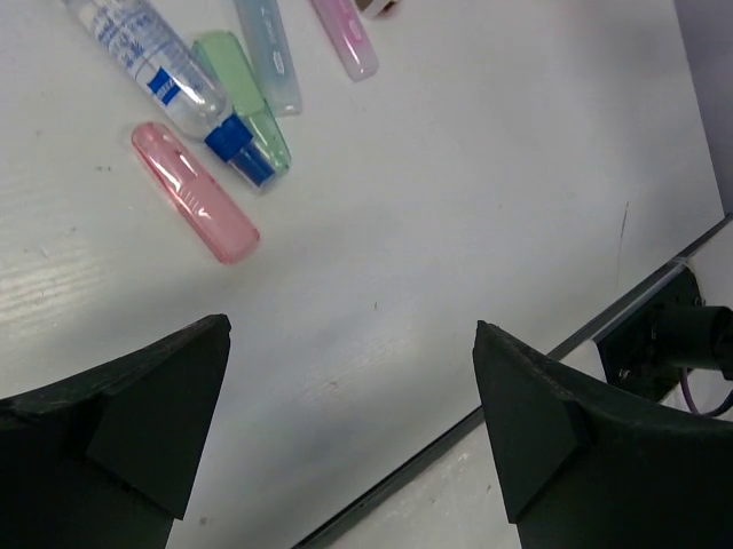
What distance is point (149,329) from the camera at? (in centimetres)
approx. 23 centimetres
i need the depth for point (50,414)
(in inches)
approx. 3 inches
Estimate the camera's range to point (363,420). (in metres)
approx. 0.30 metres
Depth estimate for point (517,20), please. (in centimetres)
approx. 40 centimetres
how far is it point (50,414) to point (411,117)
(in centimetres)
approx. 31 centimetres
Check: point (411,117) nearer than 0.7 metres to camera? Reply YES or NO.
YES
